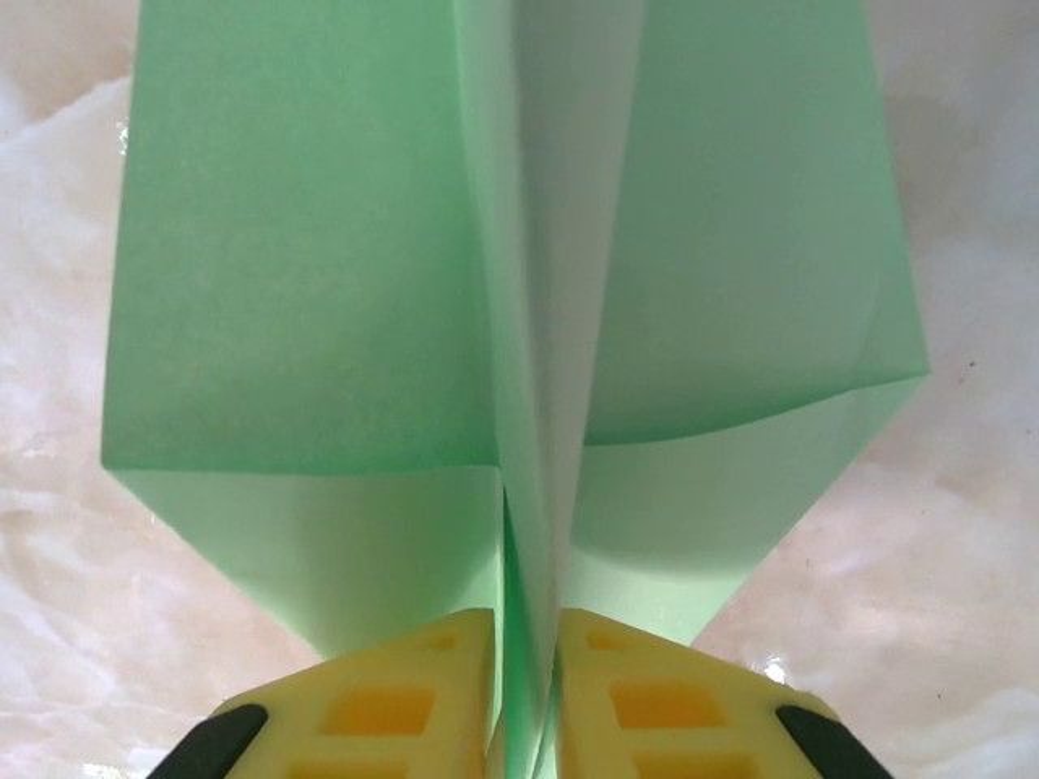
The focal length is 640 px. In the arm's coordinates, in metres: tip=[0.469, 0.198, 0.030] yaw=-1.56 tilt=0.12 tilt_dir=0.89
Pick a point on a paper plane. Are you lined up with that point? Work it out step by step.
Paper plane: at (327, 292)
Going straight down, the gripper lands at: (524, 637)
Error right in the picture ~ -0.027 m
Error up in the picture ~ 0.049 m
Picture right, in the arm's axes = (cos(yaw), sin(yaw)) = (cos(-1.56), sin(-1.56)) = (0.011, -1.000)
Picture up, in the arm's axes = (-sin(yaw), cos(yaw)) = (1.000, 0.011)
Move = error right * picture right + error up * picture up = -0.027 * (0.011, -1.000) + 0.049 * (1.000, 0.011) = (0.049, 0.028) m
Goal = tip + move = (0.469, 0.198) + (0.049, 0.028) = (0.518, 0.226) m
Distance to move = sqrt(0.049**2 + 0.028**2) = 0.056 m
Lined up (within 0.02 m)? 0.056 >= 0.02, so no
